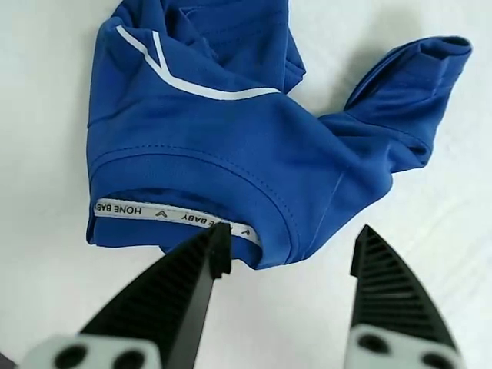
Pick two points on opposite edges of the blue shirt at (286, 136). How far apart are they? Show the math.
Physical size ~ 17.9 cm
Endpoints: (89, 107), (429, 158)
Size in the image = sqrt((429 - 89)**2 + (158 - 107)**2) = 344 px
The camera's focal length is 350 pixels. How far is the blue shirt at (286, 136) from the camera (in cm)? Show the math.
Depth = focal length * physical size / size in the image = 350 * 17.9 / 344 = 18.2 cm
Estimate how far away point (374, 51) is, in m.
0.193
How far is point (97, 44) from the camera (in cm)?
19.3
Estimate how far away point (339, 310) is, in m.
0.220
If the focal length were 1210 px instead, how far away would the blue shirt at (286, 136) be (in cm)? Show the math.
Depth = focal length * physical size / size in the image = 1210 * 17.9 / 344 = 63.0 cm
